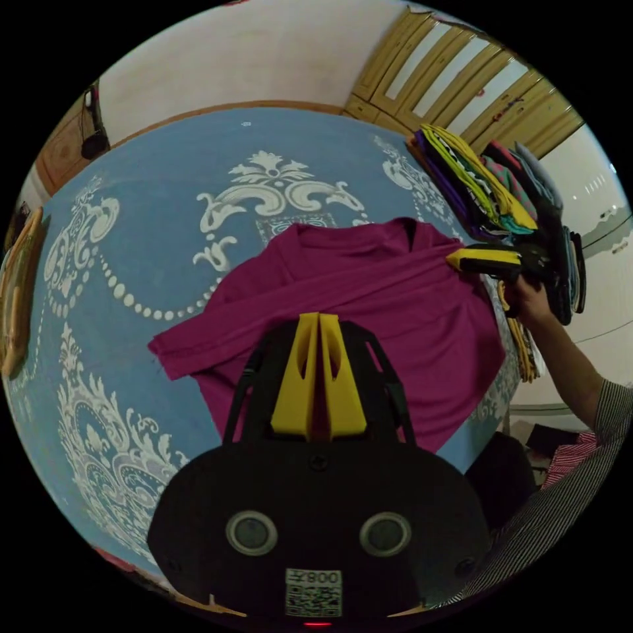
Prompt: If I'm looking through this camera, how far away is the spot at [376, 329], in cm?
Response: 29 centimetres

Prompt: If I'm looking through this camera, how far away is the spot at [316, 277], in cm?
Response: 27 centimetres

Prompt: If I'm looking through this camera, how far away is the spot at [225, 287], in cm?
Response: 23 centimetres

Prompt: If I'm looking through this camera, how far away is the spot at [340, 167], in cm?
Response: 38 centimetres

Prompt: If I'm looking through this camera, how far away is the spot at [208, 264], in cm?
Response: 25 centimetres

